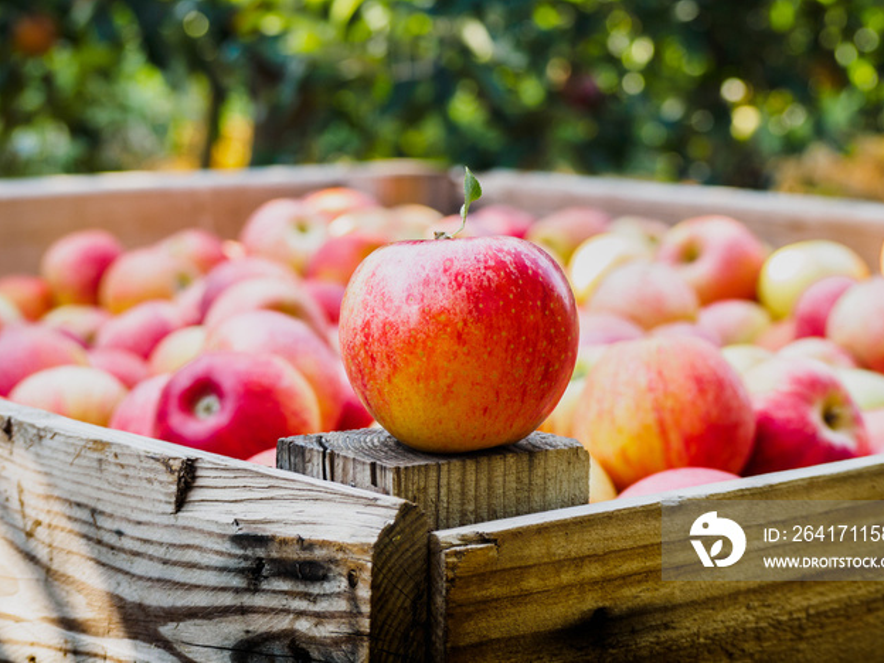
Question: Need depth of the apple stem at (x=469, y=197) from the camera.
Answer: 551mm

Question: the red apple at (x=458, y=339) or the blurred apple in background at (x=665, y=410) nearer to camera
Answer: the red apple

Question: Checking: how far is pixel (x=813, y=558) from my camera right now?
Answer: 576mm

Question: In this photo, does pixel (x=612, y=523) lie less than 1000mm from the point the shot was taken from?
Answer: yes

Question: I'd like the distance from the camera to pixel (x=717, y=517).
Answer: 554mm

